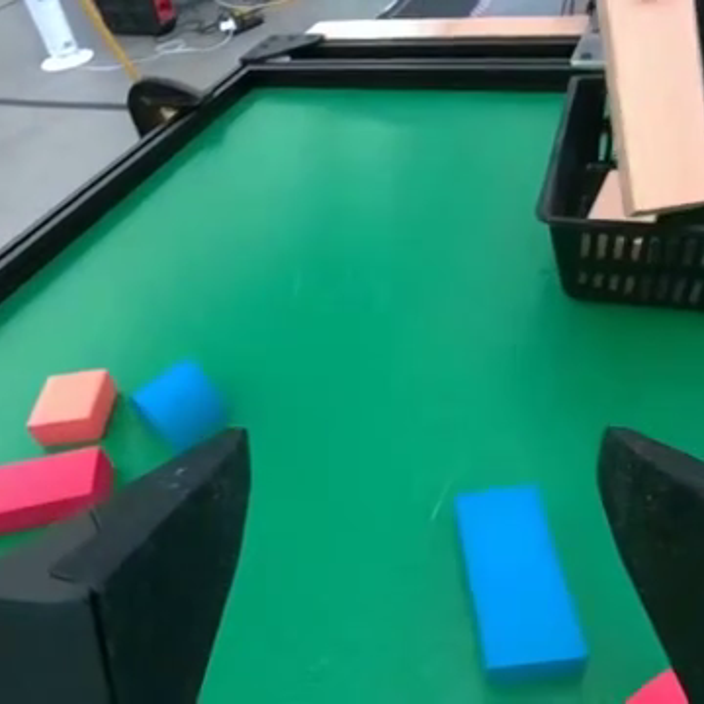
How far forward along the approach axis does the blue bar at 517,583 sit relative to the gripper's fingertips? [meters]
0.064 meters
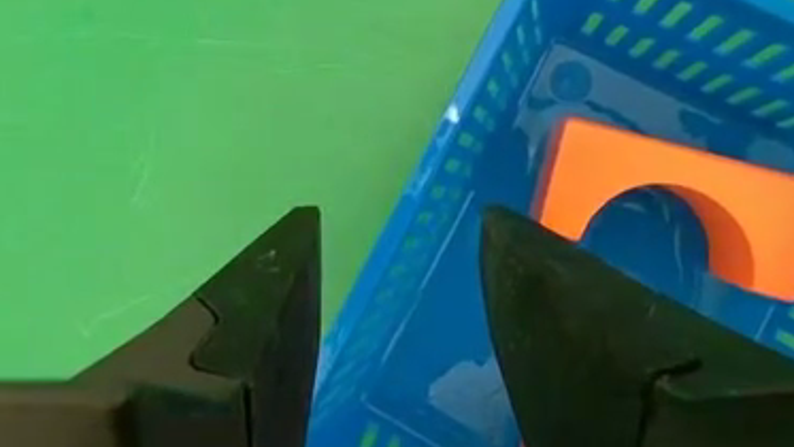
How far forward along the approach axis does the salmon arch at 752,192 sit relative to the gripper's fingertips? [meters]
0.046 meters
